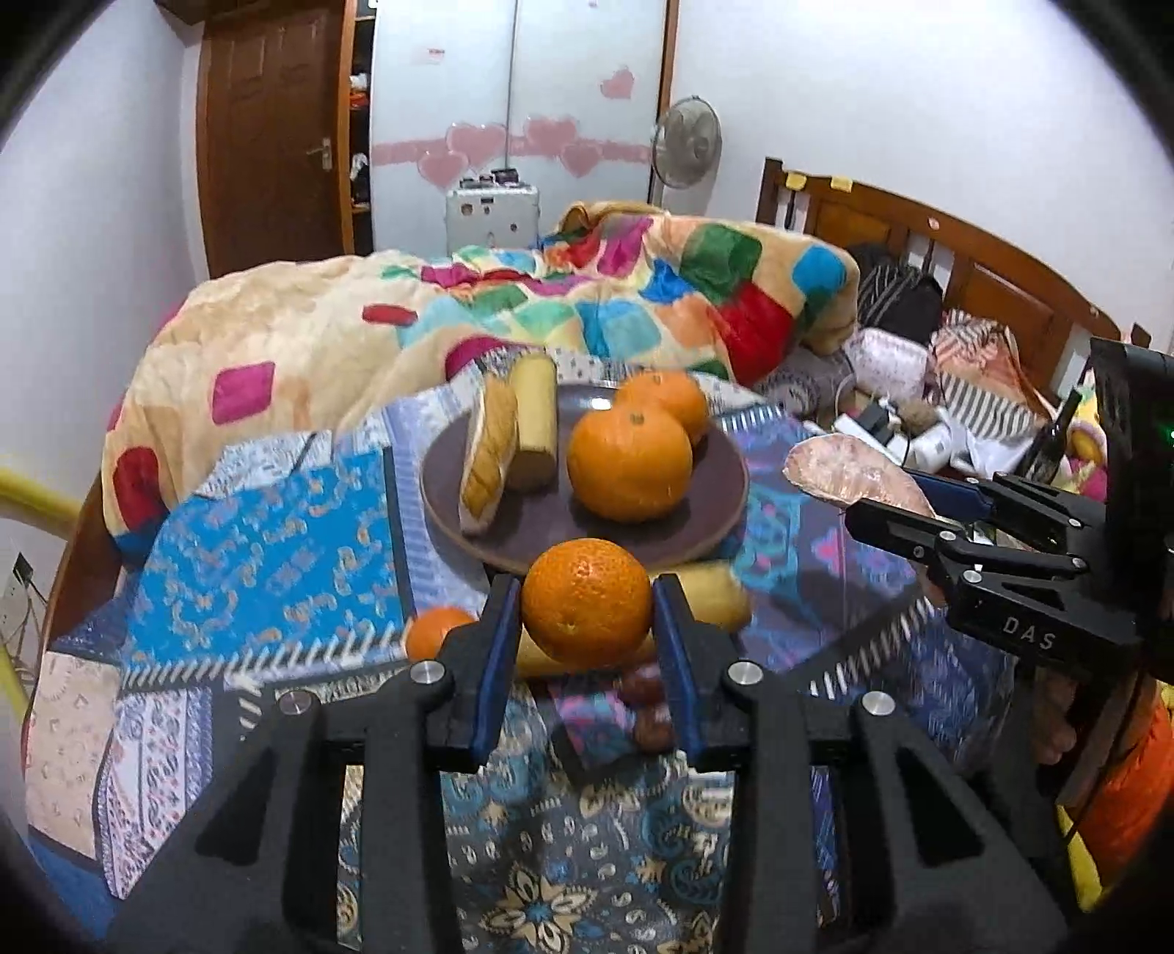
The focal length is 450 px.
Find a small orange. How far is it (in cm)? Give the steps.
Pixel: (585, 594)
Edge pixels: (587, 538), (587, 667)
Span in the image = 667 − 538 = 129 px
Actual span ≈ 3.4 cm
Depth = focal length × actual span / span in the image = 450 × 3.4 / 129 = 11.9 cm
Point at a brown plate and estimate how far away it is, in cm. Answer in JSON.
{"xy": [532, 521], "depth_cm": 24.3}
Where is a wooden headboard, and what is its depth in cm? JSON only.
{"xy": [837, 220], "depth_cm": 116.5}
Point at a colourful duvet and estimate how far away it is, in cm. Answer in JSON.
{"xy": [283, 346], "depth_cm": 46.6}
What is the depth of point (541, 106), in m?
1.503
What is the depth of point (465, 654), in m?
0.083
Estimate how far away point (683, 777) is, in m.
0.140
